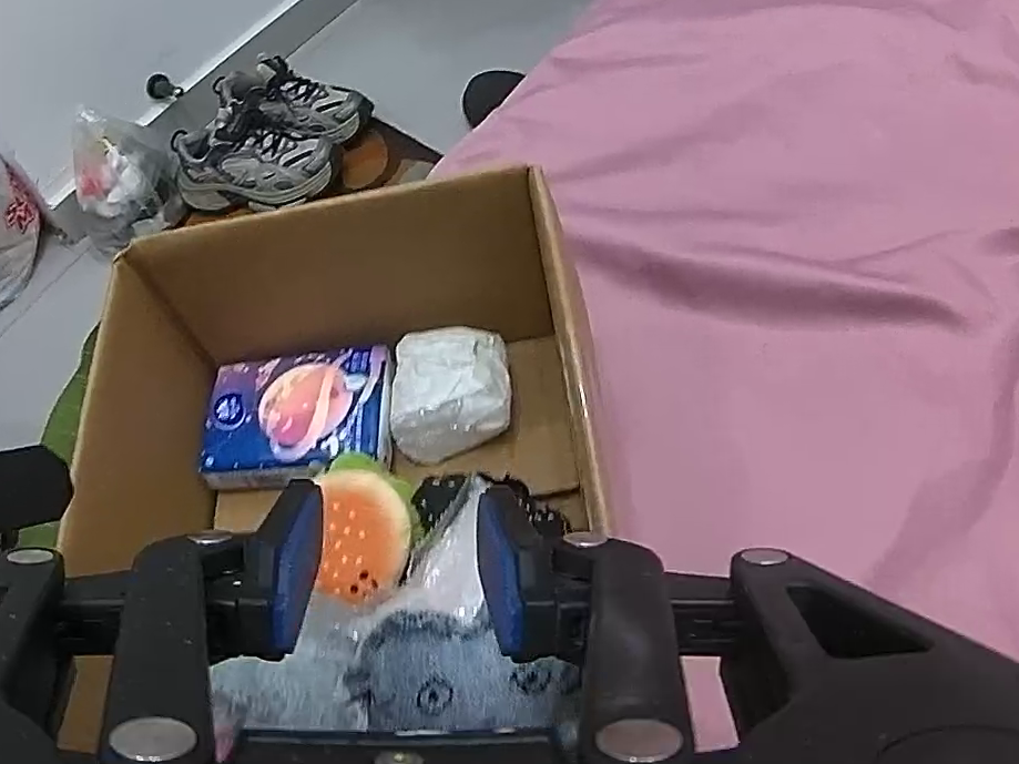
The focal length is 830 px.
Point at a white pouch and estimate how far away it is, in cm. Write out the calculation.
Position in the image: (450, 394)
Edge pixels: (451, 327), (451, 458)
Size in the image = 458 - 327 = 131 px
Physical size: about 4.8 cm
Distance from the camera = focal length * physical size / size in the image = 830 * 4.8 / 131 = 30.4 cm
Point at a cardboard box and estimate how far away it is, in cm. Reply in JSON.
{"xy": [332, 261], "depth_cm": 29.9}
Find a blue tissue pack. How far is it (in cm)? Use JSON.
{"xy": [293, 410], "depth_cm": 31.0}
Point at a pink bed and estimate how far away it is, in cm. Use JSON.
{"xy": [930, 194], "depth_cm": 31.5}
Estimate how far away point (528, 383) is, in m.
0.316
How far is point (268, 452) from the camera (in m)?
0.301
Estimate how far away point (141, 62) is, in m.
1.263
